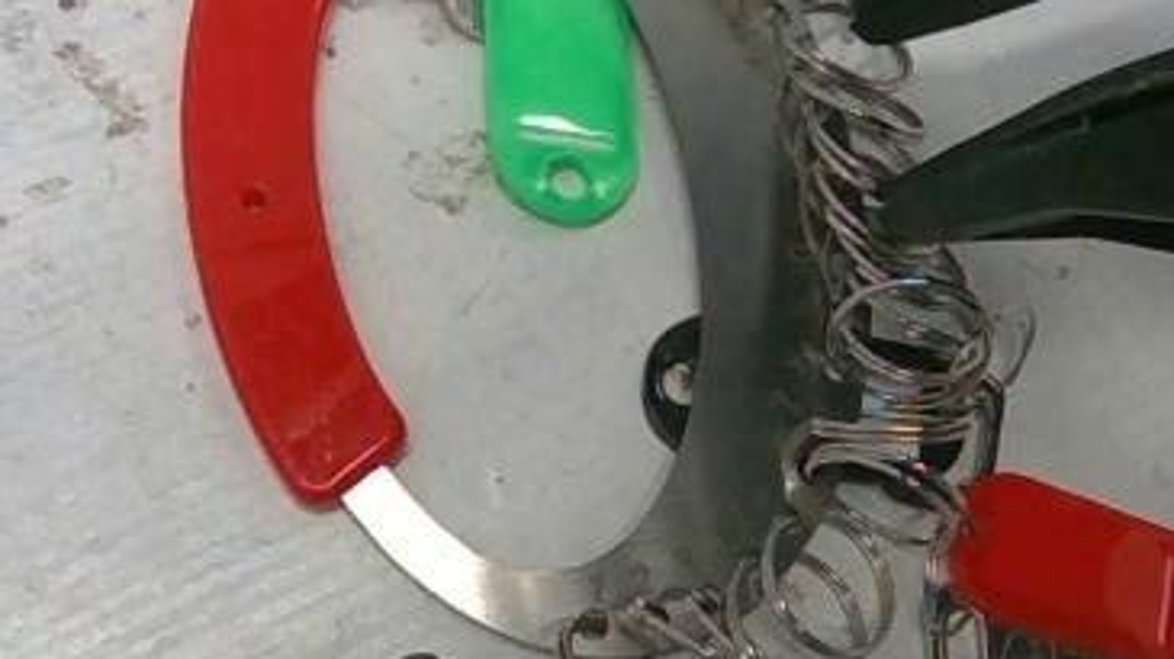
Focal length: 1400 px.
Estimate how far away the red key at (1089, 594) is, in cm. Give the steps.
Physical size ≈ 2.1 cm
Edges: (1071, 647), (1119, 510)
Size in the image = √((1119 - 1071)² + (647 - 510)²) = 145 px
Distance = focal length × physical size / size in the image = 1400 × 2.1 / 145 = 20.3 cm
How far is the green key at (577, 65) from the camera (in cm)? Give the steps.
Physical size ≈ 2.1 cm
Edges: (488, 71), (632, 62)
Size in the image = √((632 - 488)² + (71 - 62)²) = 144 px
Distance = focal length × physical size / size in the image = 1400 × 2.1 / 144 = 20.4 cm
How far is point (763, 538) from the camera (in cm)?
19.7
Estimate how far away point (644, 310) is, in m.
0.200
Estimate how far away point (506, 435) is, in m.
0.190
